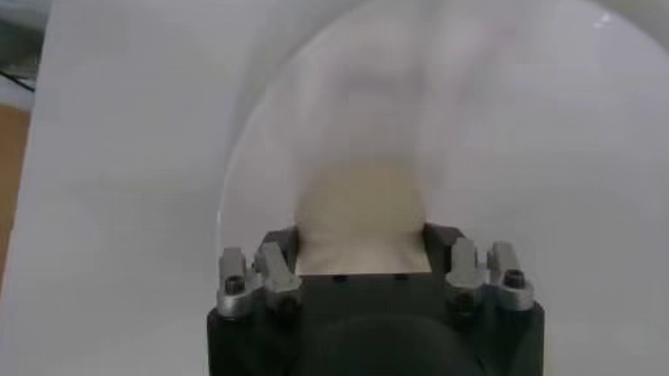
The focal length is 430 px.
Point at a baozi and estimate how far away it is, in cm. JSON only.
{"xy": [361, 210], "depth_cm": 23.6}
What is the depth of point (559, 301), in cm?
28.2
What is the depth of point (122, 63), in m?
0.278
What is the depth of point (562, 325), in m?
0.282
